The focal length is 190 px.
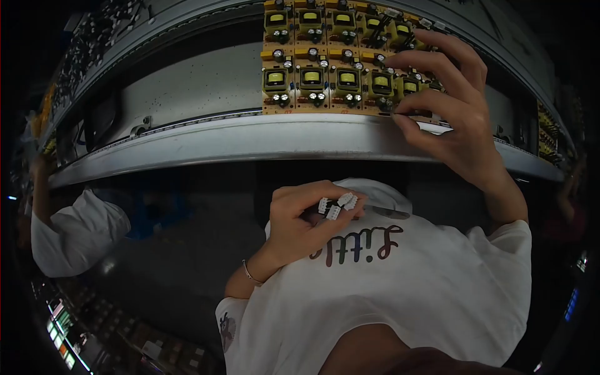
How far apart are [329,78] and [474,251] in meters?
0.27

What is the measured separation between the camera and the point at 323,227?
0.546ft

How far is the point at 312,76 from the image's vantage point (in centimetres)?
16.0

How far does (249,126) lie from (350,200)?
0.12 metres

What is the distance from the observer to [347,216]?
0.16 metres

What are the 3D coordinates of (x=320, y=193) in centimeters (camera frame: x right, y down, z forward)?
(1.2, -0.2, 15.5)

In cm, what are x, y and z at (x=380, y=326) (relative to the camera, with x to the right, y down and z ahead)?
(6.5, 11.3, 12.9)

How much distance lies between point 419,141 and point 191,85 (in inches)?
14.33

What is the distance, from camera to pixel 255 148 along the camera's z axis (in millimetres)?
188

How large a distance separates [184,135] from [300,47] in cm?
16.4

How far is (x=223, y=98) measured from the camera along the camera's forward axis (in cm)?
27.3

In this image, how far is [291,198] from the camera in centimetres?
15.7

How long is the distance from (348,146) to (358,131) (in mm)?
19

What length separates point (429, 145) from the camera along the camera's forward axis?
131 millimetres

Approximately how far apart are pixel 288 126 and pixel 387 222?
16.5 cm

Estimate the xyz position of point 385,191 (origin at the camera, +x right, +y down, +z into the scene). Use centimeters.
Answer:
(15.9, -0.7, 36.1)

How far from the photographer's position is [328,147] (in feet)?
0.62

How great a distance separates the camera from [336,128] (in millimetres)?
183
